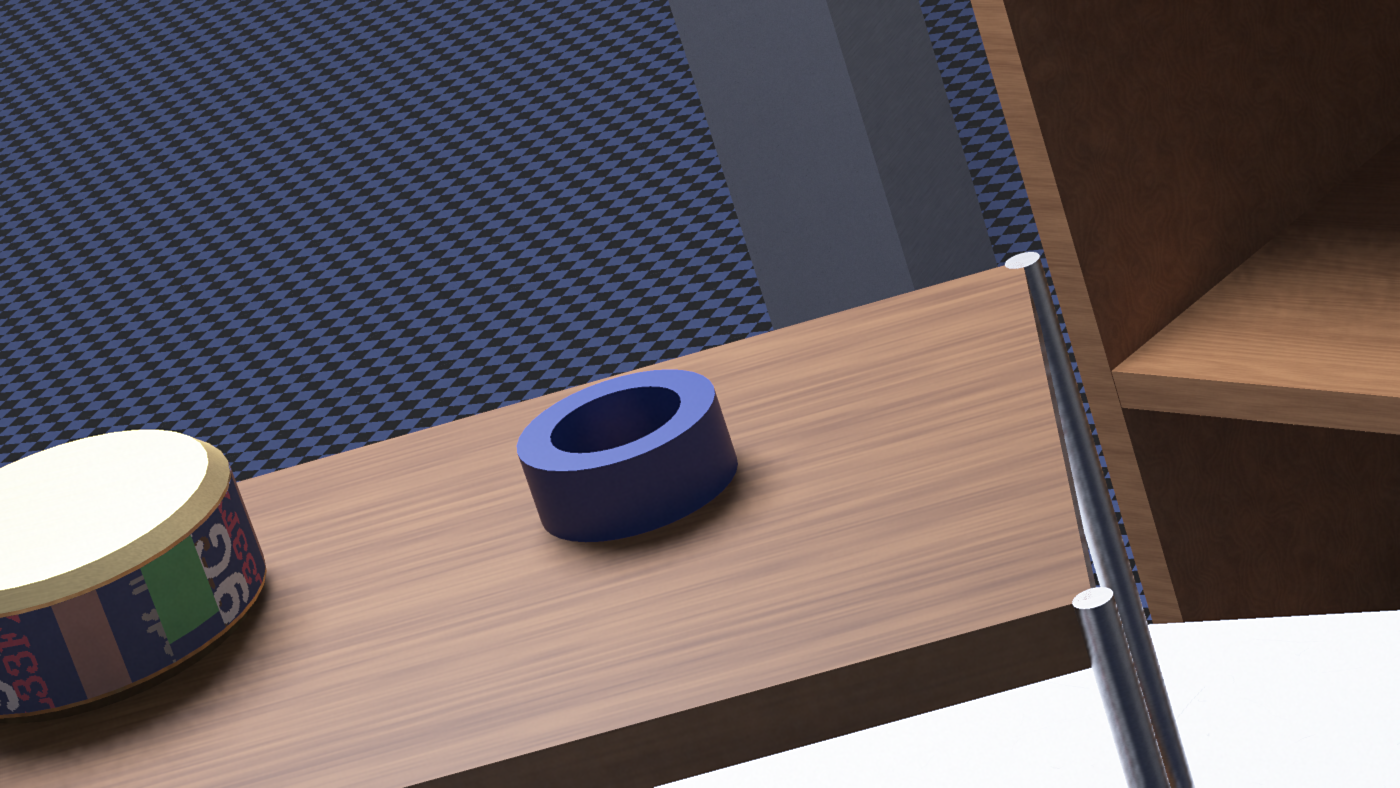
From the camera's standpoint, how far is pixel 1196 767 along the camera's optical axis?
1.438 meters

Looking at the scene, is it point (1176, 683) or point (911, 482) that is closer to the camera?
point (911, 482)

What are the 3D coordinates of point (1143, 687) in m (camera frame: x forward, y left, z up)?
(1.233, -0.113, -0.075)

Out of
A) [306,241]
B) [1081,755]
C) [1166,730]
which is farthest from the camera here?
[306,241]

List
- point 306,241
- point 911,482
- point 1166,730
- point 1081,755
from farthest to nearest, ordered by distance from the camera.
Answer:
point 306,241
point 1081,755
point 1166,730
point 911,482

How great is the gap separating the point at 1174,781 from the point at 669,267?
126.33 inches

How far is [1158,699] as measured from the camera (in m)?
1.235

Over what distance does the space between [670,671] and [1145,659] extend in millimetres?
221

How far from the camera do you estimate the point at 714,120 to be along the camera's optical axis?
3.782 m

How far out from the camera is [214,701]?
3.605ft

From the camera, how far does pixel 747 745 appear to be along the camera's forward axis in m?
1.030

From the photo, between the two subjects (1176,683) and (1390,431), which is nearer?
(1176,683)

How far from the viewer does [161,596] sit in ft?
3.632

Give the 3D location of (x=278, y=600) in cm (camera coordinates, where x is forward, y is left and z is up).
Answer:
(113.8, 9.9, -4.9)

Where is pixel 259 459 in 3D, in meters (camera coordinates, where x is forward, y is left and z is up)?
(4.320, 0.395, -0.059)

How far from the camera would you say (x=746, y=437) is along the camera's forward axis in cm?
114.3

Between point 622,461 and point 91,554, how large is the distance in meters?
0.123

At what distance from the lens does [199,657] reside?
3.671ft

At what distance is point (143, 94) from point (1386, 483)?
3.381m

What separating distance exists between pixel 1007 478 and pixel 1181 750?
0.608 ft

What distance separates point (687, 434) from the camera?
1.110 meters

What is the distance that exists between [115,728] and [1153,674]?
28.1cm

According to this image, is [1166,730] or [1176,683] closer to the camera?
[1166,730]
